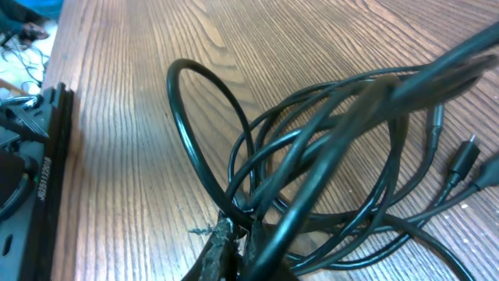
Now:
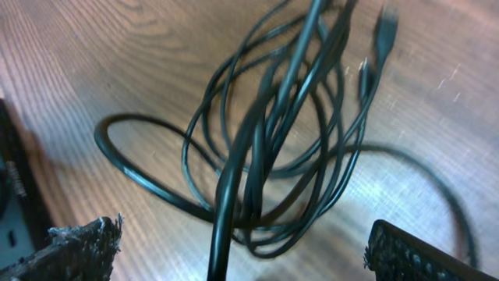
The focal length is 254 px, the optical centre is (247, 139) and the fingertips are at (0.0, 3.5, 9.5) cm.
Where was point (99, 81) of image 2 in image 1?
[159, 107]
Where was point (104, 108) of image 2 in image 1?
[152, 136]
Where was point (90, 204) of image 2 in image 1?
[97, 233]
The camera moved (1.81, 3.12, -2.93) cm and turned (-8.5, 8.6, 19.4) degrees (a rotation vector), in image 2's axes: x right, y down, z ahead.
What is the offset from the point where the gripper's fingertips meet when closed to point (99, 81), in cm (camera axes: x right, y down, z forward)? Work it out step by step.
In image 1: (159, 107)
Lens distortion: small
With the camera's turn undone = (159, 107) rotated by (8.5, -8.6, -19.4) degrees = (99, 106)
Parallax in y = 106 − 81 = 25 px
Pixels from centre = 106 − 139 = -33 px
Depth = (focal length × move down − pixels from centre × move ahead) ÷ parallax = (254 × 3.12 − (-33) × (-2.93)) ÷ 25 = (792.48 − 96.69) ÷ 25 = 695.79 ÷ 25 = 27.8 cm
Right of the camera ≈ -16.4 cm
Down from the camera ≈ -6.4 cm
From the fingertips = (right, down, depth) − fingertips = (-16.4, -6.4, 27.8) − (0.0, 3.5, 9.5) = (-16.4, -9.9, 18.3) cm
Is that point where the fingertips would close? no
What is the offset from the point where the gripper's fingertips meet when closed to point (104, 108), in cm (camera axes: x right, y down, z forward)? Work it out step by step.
In image 1: (152, 136)
Lens distortion: small
With the camera's turn undone = (152, 136) rotated by (8.5, -8.6, -19.4) degrees = (104, 138)
Parallax in y = 138 − 108 = 30 px
Pixels from centre = 138 − 139 = -1 px
Depth = (focal length × move down − pixels from centre × move ahead) ÷ parallax = (254 × 3.12 − (-1) × (-2.93)) ÷ 30 = (792.48 − 2.93) ÷ 30 = 789.55 ÷ 30 = 26.3 cm
Right of the camera ≈ -15.0 cm
Down from the camera ≈ -3.2 cm
From the fingertips = (right, down, depth) − fingertips = (-15.0, -3.2, 26.3) − (0.0, 3.5, 9.5) = (-15.0, -6.7, 16.8) cm
Is that point where the fingertips would close? no
